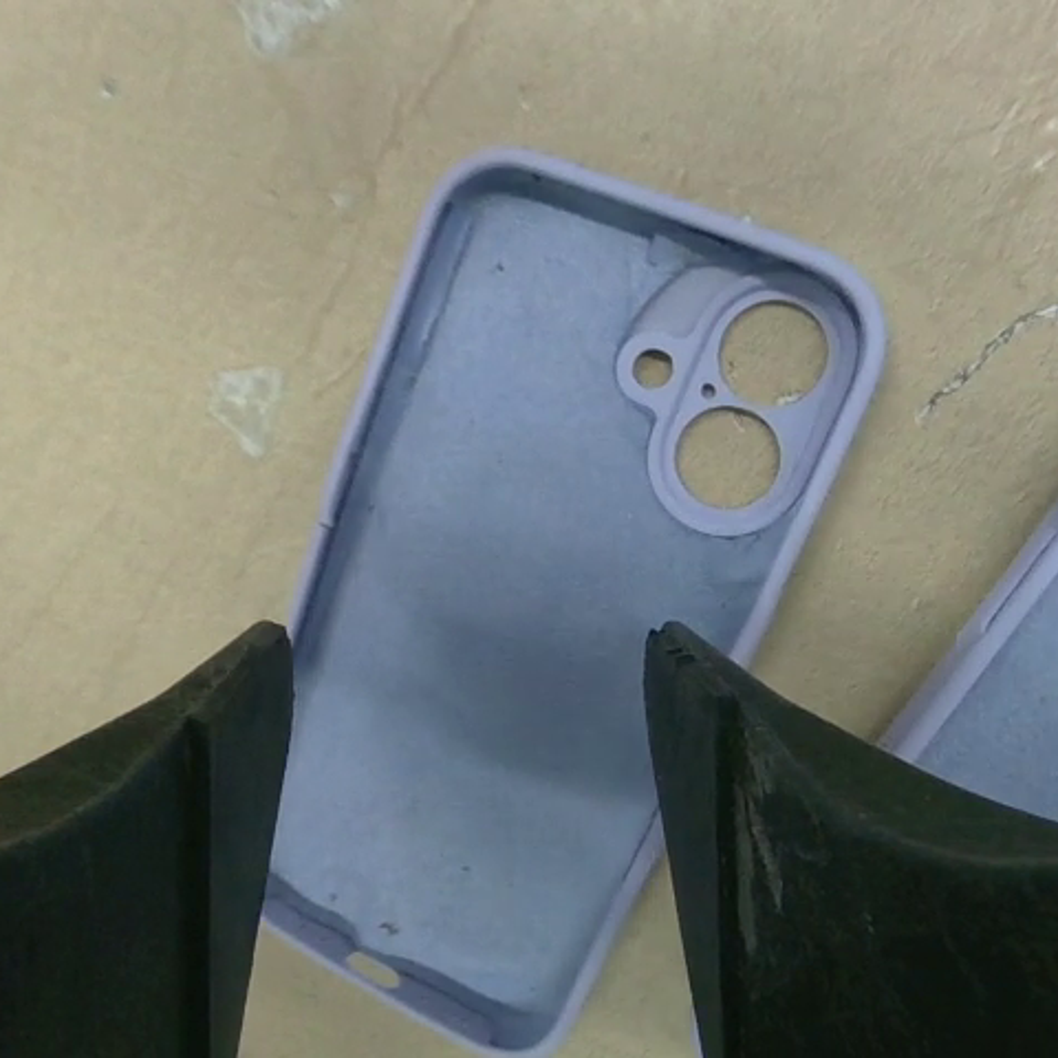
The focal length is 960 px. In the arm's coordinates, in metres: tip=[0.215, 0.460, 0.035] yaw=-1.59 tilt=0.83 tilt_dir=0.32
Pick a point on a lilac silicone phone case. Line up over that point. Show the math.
Lilac silicone phone case: at (516, 530)
Spot straight below the gripper: (514, 613)
Offset right in the picture ≈ 0.000 m
Offset up in the picture ≈ 0.016 m
Picture right, in the arm's axes = (cos(yaw), sin(yaw)) = (cos(-1.59), sin(-1.59)) = (-0.019, -1.000)
Picture up, in the arm's axes = (-sin(yaw), cos(yaw)) = (1.000, -0.019)
Move = offset right × picture right + offset up × picture up = 0.000 × (-0.019, -1.000) + 0.016 × (1.000, -0.019) = (0.016, 0.000) m
New position = tip + move = (0.215, 0.460) + (0.016, 0.000) = (0.231, 0.460) m
Length of the move = √(0.016² + 0.000²) = 0.016 m
Lined up before moving (within 0.02 m)? 0.016 < 0.02, so yes
